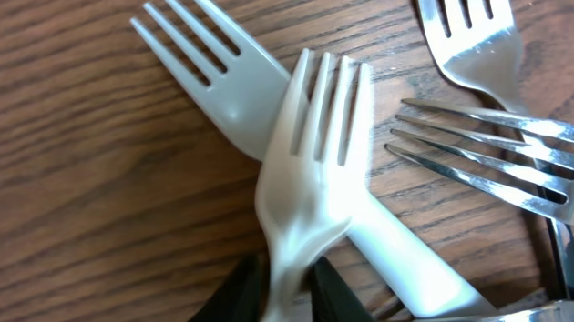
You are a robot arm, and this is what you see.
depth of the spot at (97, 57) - 8.9 cm
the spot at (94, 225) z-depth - 9.6 cm
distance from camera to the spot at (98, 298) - 10.0 cm
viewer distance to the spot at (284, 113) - 8.7 cm
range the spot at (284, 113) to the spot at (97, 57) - 5.9 cm
